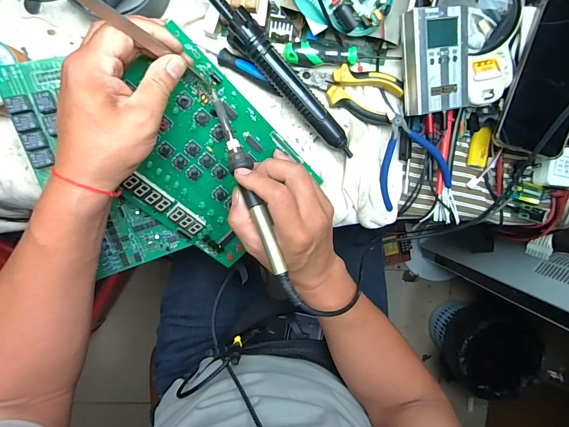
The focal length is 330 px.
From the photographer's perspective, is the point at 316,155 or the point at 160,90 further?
the point at 316,155

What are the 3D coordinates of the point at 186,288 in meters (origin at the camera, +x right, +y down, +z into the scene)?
(-0.160, 0.122, 0.534)

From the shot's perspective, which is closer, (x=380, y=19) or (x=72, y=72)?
(x=72, y=72)

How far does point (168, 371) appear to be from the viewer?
52.2 cm

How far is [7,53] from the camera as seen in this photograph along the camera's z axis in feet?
1.09

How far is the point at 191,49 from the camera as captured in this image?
292 mm

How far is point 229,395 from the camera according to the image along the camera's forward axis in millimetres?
366

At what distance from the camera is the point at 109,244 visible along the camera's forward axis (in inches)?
14.13

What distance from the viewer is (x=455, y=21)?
1.118ft

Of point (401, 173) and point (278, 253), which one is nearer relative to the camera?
point (278, 253)

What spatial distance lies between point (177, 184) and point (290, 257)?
14.8cm

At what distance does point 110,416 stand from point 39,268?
3.086ft

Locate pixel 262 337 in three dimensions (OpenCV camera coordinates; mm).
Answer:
(-31, 178, 471)

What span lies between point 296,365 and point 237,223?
22.3 cm

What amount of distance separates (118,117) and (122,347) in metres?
0.99

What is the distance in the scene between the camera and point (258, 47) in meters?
0.34

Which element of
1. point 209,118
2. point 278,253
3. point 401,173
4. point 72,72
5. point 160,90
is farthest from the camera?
point 401,173

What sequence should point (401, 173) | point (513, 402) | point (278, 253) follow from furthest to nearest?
point (513, 402) > point (401, 173) > point (278, 253)

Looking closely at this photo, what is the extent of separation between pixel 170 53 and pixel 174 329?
16.41 inches

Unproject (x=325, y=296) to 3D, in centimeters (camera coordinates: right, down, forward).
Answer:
(4.3, 8.6, 34.3)

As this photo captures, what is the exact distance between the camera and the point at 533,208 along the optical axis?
42.8 cm

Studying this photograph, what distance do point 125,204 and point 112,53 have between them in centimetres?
17.8

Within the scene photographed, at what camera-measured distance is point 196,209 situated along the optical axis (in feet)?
1.21
